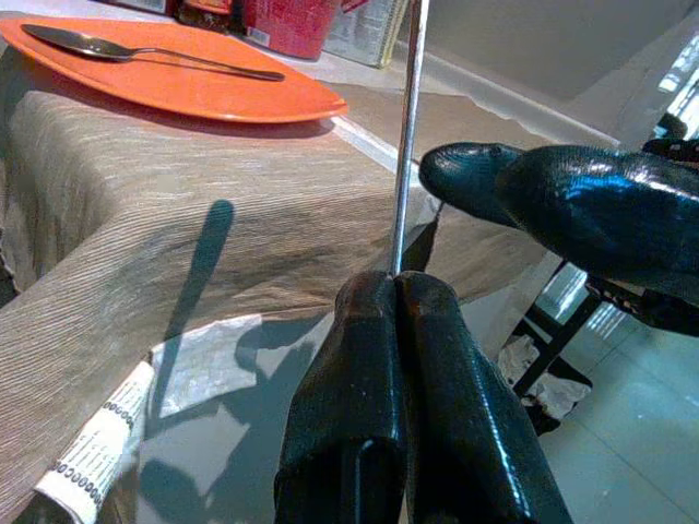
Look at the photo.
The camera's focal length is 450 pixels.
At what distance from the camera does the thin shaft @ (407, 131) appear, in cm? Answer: 10.6cm
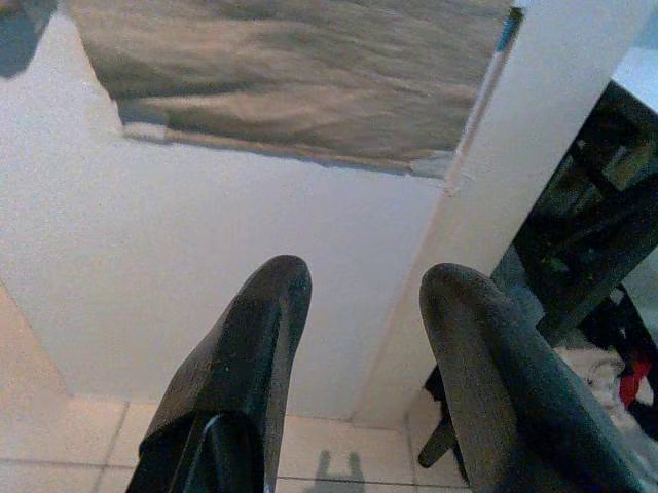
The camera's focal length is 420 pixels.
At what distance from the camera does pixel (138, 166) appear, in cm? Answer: 42.0cm
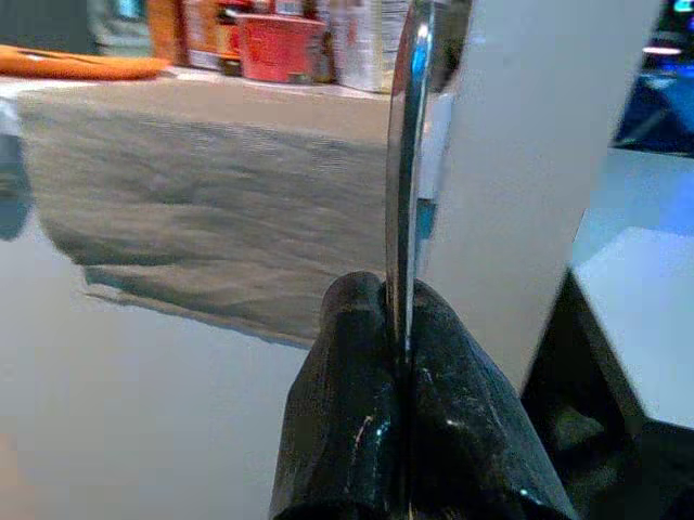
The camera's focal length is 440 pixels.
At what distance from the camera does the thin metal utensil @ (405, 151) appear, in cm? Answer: 6.2cm
